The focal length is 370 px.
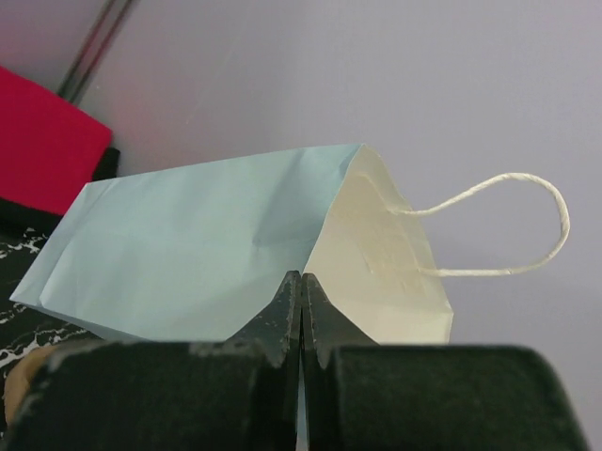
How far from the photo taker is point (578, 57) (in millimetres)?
390

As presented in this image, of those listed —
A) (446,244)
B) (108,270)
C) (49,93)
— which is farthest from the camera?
(49,93)

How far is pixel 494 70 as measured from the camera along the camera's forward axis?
0.425 m

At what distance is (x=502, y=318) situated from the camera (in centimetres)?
47.8

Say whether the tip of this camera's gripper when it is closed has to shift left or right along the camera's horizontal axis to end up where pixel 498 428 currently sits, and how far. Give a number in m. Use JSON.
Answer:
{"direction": "right", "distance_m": 0.017}

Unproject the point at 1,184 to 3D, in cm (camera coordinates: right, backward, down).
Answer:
(-46.1, -55.3, -6.8)

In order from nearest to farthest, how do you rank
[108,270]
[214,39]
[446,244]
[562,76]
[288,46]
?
1. [108,270]
2. [562,76]
3. [446,244]
4. [288,46]
5. [214,39]

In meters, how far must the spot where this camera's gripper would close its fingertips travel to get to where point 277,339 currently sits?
0.070

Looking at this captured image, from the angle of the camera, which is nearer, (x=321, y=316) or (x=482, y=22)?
(x=321, y=316)

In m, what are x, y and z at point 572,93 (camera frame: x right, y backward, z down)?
(0.293, -0.398, -0.149)

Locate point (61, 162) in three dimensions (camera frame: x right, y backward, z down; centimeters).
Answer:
(-42.4, -63.6, -11.8)

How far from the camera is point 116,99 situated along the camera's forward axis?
28.24 inches

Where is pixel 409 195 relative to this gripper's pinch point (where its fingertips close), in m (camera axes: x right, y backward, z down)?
(0.144, -0.349, -0.065)

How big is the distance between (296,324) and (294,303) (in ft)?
0.045

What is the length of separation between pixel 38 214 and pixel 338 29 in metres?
0.532

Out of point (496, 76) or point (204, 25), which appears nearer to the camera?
point (496, 76)

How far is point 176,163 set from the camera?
0.680 m

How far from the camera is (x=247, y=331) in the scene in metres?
0.086

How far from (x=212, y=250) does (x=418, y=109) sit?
0.369 m

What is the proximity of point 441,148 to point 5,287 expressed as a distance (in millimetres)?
639

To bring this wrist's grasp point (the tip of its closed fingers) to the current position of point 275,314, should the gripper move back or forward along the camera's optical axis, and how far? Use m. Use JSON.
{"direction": "back", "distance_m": 0.053}

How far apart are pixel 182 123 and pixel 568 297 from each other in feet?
2.093

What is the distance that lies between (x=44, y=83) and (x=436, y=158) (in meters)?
0.747

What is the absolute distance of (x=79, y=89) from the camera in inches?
29.36

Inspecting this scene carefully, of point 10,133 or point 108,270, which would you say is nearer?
point 108,270

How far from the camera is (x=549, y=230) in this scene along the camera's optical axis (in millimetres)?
438

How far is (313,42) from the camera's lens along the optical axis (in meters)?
0.510
